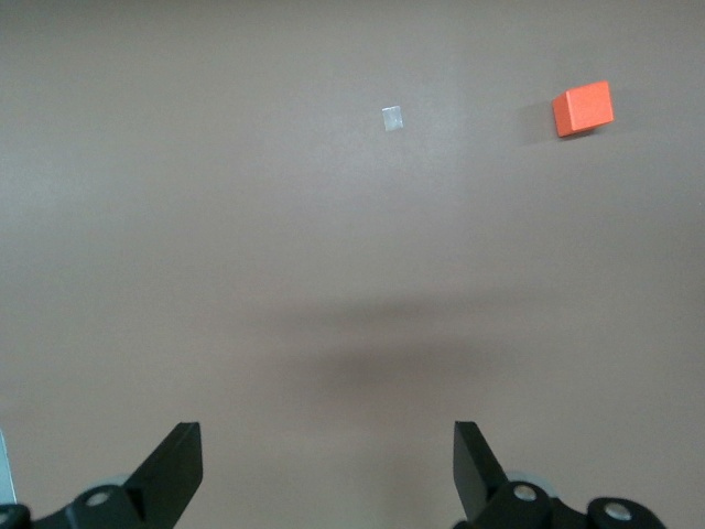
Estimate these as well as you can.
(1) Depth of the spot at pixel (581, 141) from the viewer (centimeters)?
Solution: 56.3 cm
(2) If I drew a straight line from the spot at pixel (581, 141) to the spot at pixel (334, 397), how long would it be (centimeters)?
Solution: 49.8 cm
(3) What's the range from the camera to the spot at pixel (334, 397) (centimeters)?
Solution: 64.5 cm
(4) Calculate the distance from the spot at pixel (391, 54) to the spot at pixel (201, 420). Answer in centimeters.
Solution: 61.0 cm
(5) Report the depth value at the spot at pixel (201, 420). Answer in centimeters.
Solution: 67.0 cm
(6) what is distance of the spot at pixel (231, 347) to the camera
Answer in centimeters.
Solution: 64.8 cm
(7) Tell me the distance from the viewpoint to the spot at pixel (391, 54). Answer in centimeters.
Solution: 56.9 cm
